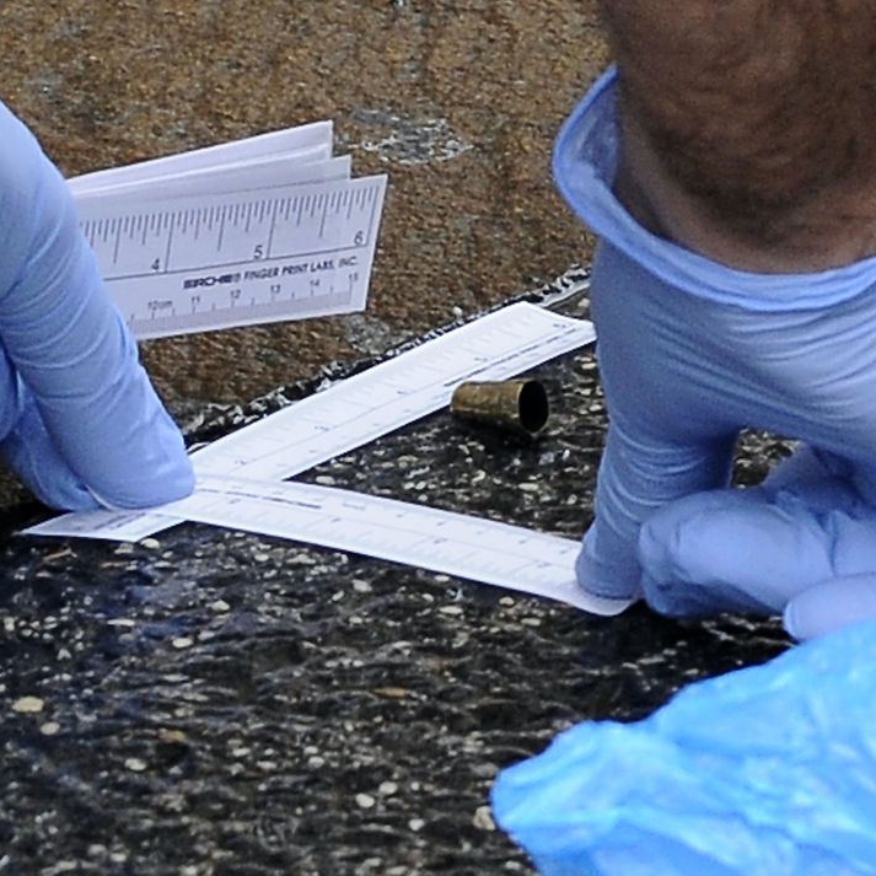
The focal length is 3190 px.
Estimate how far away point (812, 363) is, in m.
0.606
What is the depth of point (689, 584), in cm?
66.1
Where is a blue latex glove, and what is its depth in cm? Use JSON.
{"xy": [865, 399], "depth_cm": 61.0}
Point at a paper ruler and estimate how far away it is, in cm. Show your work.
Location: (356, 420)
Edges: (32, 533), (592, 327)
Apparent size = sqrt((592 - 32)^2 + (533 - 327)^2) = 597 px
Real size ≈ 15.3 cm
Depth = focal length * real size / apparent size = 3190 * 15.3 / 597 = 81.8 cm
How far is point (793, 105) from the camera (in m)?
0.569
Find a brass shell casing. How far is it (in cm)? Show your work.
Location: (503, 404)
Edges: (451, 399), (548, 410)
Apparent size = sqrt((548 - 451)^2 + (410 - 399)^2) = 98 px
Real size ≈ 2.4 cm
Depth = focal length * real size / apparent size = 3190 * 2.4 / 98 = 78.1 cm
